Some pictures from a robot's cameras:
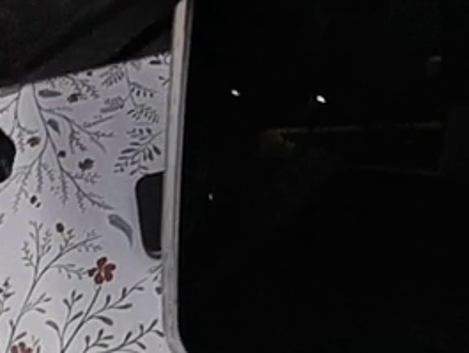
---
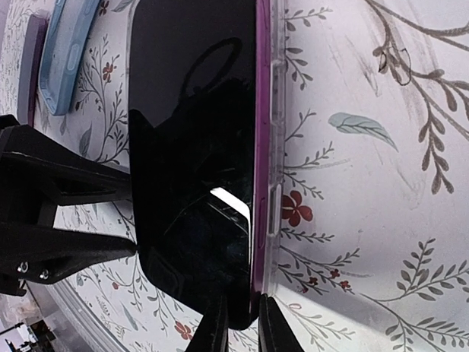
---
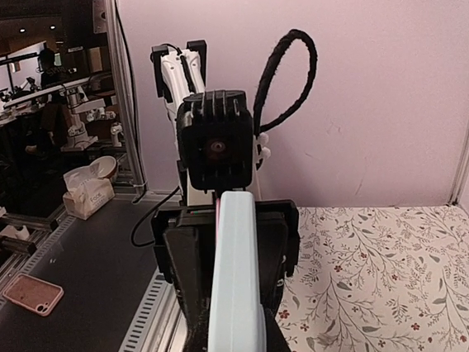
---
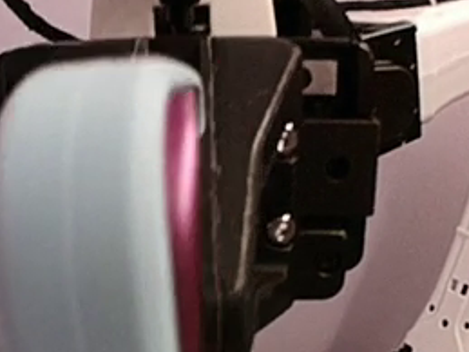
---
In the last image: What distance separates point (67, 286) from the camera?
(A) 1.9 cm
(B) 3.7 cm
(B) 3.7 cm
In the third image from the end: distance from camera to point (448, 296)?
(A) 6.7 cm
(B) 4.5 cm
(A) 6.7 cm
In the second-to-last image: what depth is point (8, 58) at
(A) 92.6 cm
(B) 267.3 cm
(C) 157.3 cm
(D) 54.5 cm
(B) 267.3 cm
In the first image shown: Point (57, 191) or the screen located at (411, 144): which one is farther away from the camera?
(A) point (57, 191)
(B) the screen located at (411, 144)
(A) point (57, 191)
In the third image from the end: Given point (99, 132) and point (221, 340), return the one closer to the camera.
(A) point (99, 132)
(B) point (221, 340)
(B) point (221, 340)
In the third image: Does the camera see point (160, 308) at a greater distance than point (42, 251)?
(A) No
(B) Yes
(A) No
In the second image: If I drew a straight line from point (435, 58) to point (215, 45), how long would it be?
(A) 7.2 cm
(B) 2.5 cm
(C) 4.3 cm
(A) 7.2 cm
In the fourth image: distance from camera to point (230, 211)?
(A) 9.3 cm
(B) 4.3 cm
(A) 9.3 cm
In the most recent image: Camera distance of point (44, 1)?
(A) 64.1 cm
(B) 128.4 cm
(A) 64.1 cm
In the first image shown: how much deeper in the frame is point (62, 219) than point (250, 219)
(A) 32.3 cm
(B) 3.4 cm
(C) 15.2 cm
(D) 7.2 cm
(A) 32.3 cm
